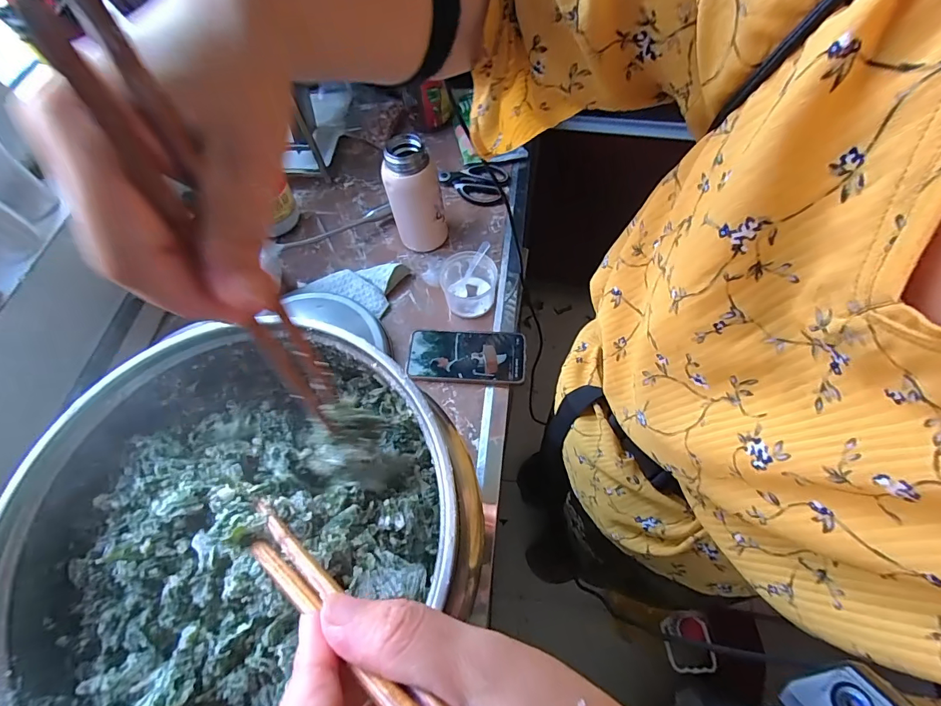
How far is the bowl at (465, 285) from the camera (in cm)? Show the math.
Opposite edges: (482, 243), (481, 316)
True size parallel to the image plane ≈ 10.7 cm
Apparent size = √((482 − 481)² + (316 − 243)²) = 73 px
Focal length ≈ 420 px
Depth = focal length × true size ÷ apparent size = 420 × 10.7 ÷ 73 = 61.6 cm
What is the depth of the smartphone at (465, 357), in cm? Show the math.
Opposite edges: (408, 356), (525, 359)
True size parallel to the image plane ≈ 16.4 cm
Apparent size = √((525 − 408)² + (359 − 356)²) = 117 px
Depth = focal length × true size ÷ apparent size = 420 × 16.4 ÷ 117 = 58.9 cm
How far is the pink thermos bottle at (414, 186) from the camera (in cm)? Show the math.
Opposite edges: (398, 135), (432, 251)
True size parallel to the image plane ≈ 18.1 cm
Apparent size = √((432 − 398)² + (251 − 135)²) = 121 px
Depth = focal length × true size ÷ apparent size = 420 × 18.1 ÷ 121 = 62.8 cm
